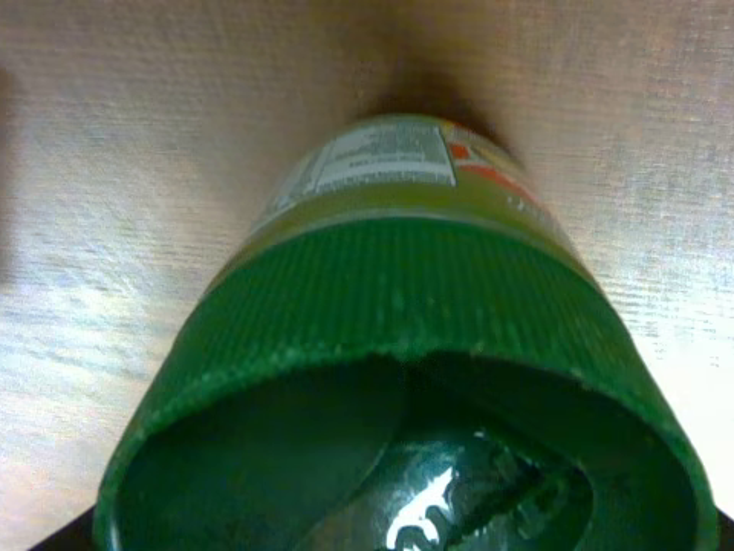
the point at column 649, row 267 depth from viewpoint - 12.1 centimetres
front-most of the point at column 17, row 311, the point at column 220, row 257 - the point at column 220, row 257
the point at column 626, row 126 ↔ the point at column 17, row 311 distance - 19.2 centimetres
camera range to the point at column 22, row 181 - 14.4 centimetres
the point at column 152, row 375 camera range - 17.6 centimetres
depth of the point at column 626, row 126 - 10.5 centimetres
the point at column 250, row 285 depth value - 6.6 centimetres
